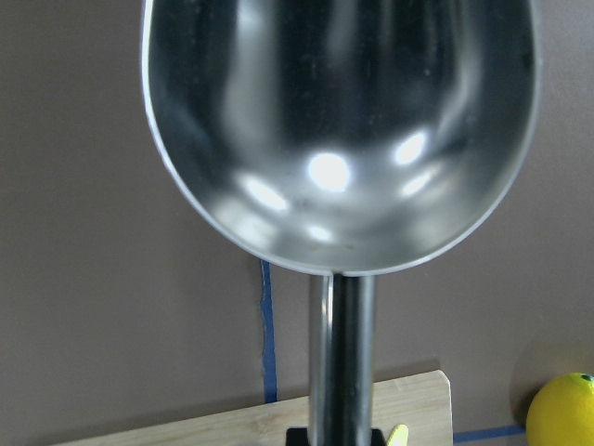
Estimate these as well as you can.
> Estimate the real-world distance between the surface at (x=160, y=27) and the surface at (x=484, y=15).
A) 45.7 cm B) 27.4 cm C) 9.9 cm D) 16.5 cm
C)
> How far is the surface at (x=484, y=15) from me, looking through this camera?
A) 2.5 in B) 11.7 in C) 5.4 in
C)
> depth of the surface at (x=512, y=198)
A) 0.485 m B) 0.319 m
B)
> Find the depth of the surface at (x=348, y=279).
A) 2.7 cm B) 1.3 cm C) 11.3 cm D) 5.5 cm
C)
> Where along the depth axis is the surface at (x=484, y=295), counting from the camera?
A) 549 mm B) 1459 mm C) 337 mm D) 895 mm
C)
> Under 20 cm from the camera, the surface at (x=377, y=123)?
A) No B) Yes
B)
